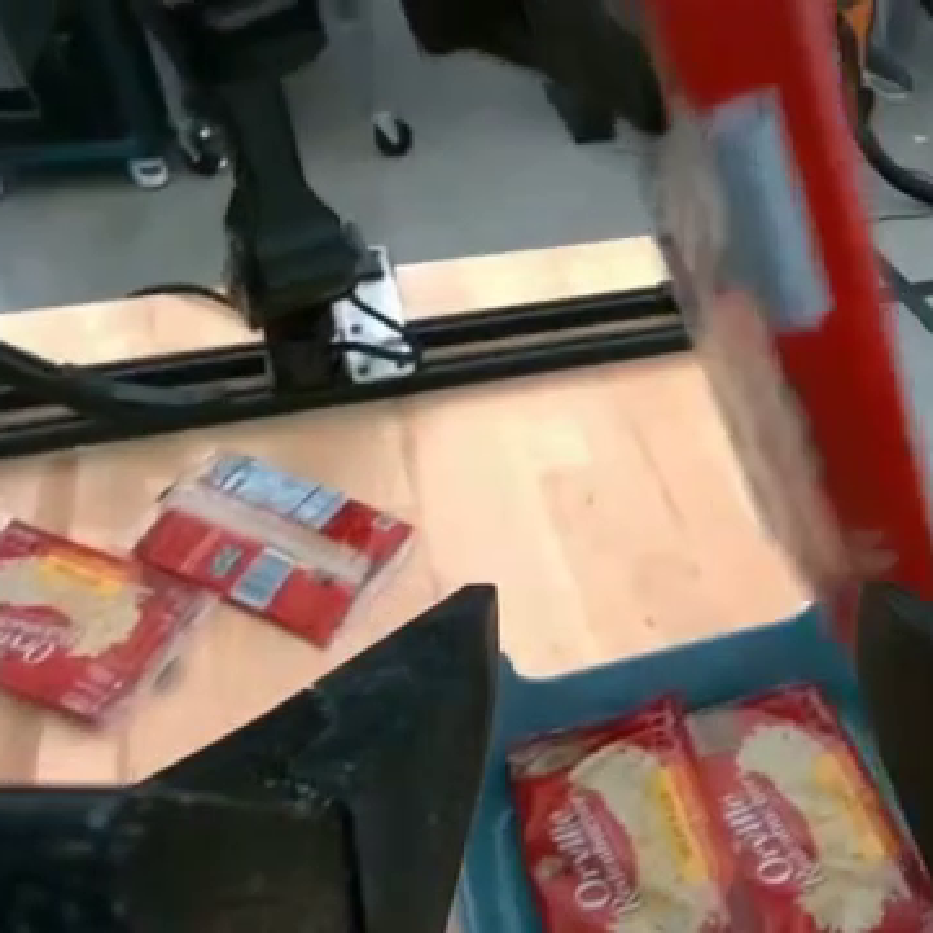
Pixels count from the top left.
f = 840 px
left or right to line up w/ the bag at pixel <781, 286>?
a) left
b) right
b

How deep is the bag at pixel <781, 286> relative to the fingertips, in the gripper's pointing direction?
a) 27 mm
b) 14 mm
a

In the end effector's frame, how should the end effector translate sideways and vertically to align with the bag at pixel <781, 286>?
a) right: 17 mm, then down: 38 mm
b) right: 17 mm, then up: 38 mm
b

